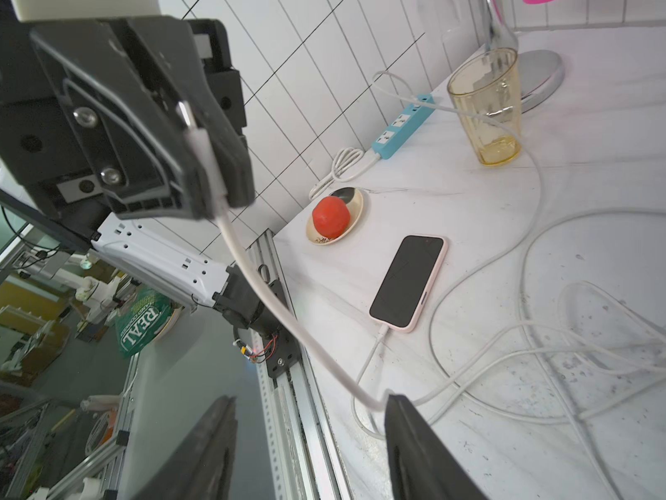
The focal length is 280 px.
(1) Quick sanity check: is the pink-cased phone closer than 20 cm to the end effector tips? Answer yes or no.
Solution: No.
